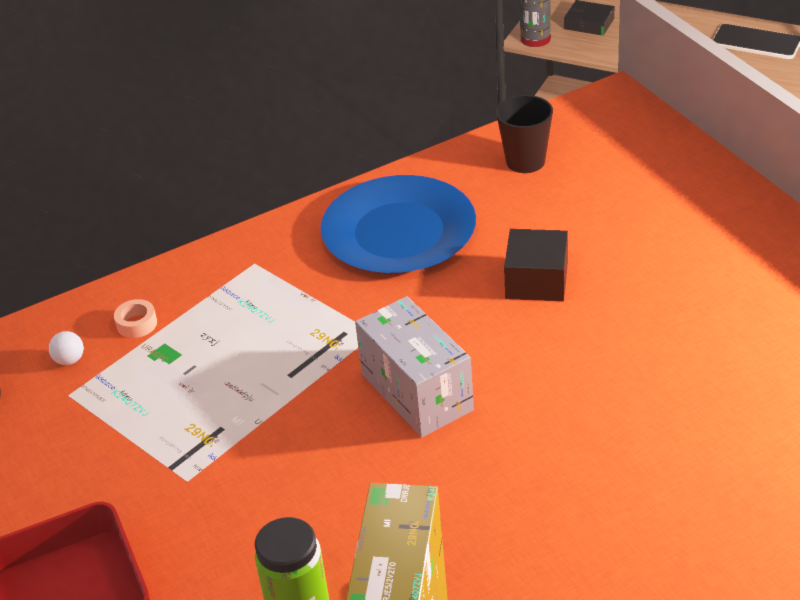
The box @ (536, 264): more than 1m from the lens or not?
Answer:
yes
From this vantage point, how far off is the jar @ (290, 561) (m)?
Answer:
1.36
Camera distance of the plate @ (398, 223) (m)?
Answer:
1.90
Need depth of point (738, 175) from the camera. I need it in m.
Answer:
1.93
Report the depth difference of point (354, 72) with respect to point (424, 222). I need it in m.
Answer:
1.79
